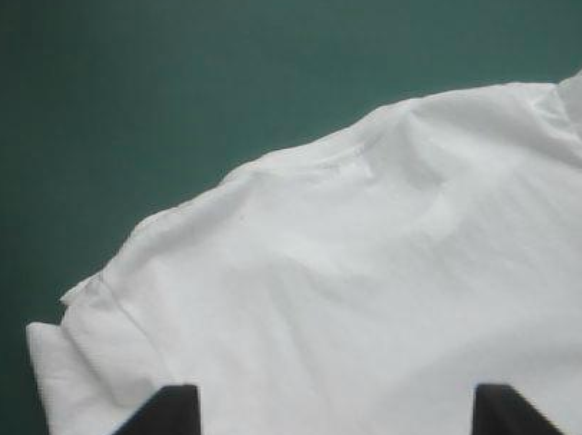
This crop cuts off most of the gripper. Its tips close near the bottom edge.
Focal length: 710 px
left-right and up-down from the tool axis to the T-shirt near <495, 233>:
12 cm to the right, 10 cm down
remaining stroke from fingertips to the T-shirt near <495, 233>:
39 cm
